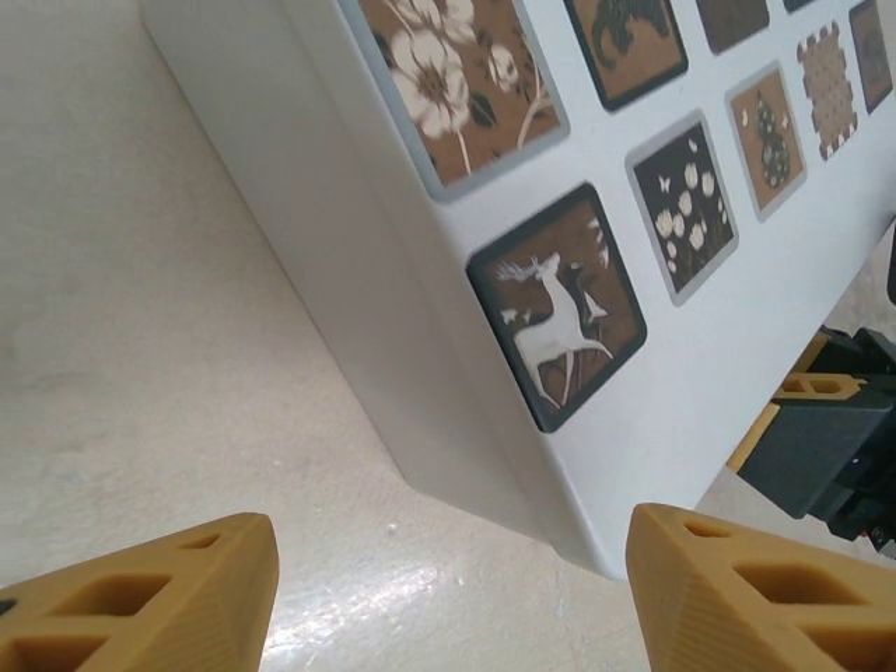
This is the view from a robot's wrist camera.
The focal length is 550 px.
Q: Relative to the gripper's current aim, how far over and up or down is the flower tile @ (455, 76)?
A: 0.0 inches right, 2.8 inches up
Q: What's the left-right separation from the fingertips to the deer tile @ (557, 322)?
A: 0.9 inches right
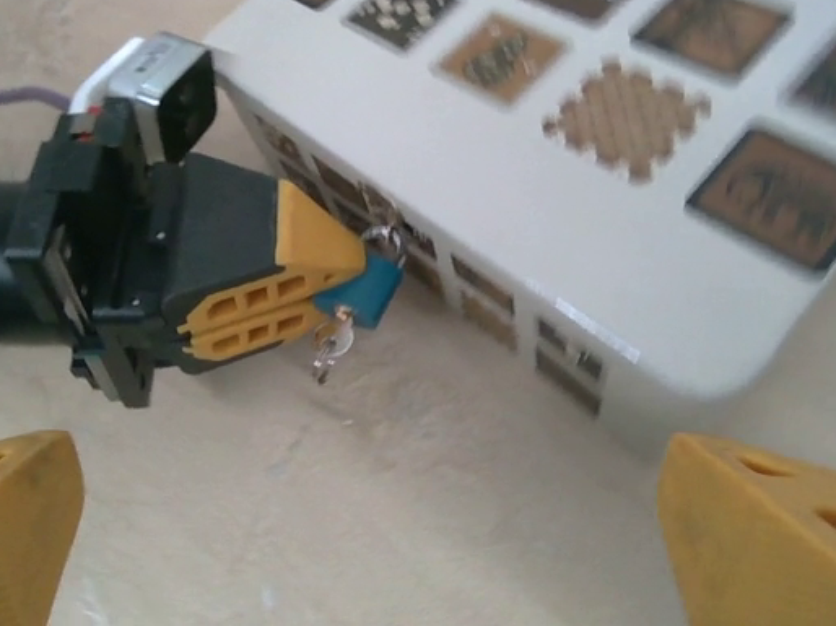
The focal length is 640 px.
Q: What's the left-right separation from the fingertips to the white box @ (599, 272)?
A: 2.6 inches right
